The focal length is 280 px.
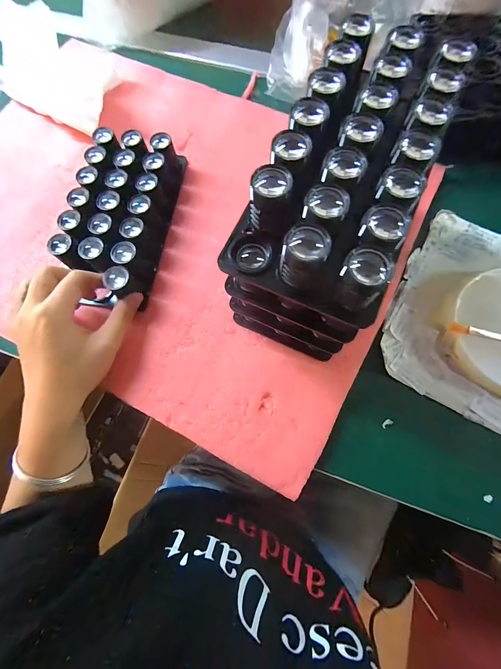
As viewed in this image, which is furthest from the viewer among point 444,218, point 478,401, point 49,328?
point 444,218

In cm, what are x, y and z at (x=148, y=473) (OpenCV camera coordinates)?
(-23.4, 32.1, 64.0)

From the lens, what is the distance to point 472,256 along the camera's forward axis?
28.8 centimetres

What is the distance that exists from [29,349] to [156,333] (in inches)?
3.88

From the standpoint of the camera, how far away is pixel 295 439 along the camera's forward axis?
240 mm

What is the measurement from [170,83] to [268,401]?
0.42 metres

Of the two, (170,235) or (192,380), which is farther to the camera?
(170,235)

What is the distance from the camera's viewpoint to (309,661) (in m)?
0.22

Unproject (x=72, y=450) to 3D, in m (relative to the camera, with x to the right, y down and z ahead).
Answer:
(-0.167, 0.108, 0.259)

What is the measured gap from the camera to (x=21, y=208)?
307mm

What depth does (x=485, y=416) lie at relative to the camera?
245mm

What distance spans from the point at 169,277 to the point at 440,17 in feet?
1.32

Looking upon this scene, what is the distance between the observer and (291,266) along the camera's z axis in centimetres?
15.9

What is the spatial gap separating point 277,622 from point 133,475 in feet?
1.60

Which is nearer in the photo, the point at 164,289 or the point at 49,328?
the point at 49,328

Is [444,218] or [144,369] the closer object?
[144,369]

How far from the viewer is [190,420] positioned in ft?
0.81

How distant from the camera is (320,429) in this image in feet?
0.79

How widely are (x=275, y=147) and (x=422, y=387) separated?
232 millimetres

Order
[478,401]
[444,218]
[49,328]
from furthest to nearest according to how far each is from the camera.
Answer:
[444,218], [478,401], [49,328]

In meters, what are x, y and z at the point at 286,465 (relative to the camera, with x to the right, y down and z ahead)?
(0.031, 0.111, 0.236)

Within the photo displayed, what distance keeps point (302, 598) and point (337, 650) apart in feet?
0.17

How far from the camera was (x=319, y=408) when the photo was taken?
245 millimetres
